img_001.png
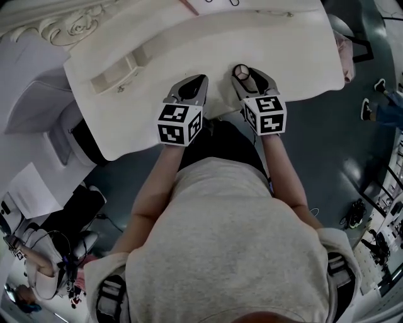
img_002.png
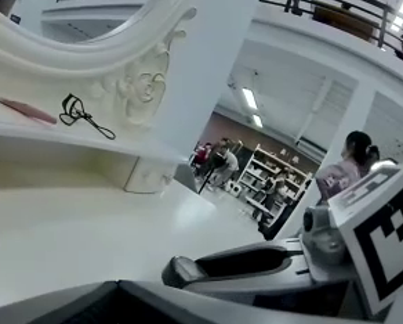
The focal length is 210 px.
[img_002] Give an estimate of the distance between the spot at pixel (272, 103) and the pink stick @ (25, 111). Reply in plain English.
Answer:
A string stretched from the spot at pixel (272, 103) to the pink stick @ (25, 111) would measure 506.3 centimetres.
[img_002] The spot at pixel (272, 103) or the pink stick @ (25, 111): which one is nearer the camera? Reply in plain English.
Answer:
Between the pink stick @ (25, 111) and the spot at pixel (272, 103), the nearer to the camera turns out to be the pink stick @ (25, 111).
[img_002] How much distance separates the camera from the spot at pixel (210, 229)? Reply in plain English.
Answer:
The distance between the lens and the spot at pixel (210, 229) is 43.0 centimetres.
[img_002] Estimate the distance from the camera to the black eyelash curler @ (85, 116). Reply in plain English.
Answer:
Along the camera's viewing axis, the black eyelash curler @ (85, 116) is 26.4 centimetres out.
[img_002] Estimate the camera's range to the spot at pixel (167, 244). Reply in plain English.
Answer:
The spot at pixel (167, 244) lies at roughly 28.0 centimetres from the camera.
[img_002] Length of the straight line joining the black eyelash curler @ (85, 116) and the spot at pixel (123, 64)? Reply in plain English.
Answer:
Straight-line distance, the black eyelash curler @ (85, 116) to the spot at pixel (123, 64): 13.6 centimetres.
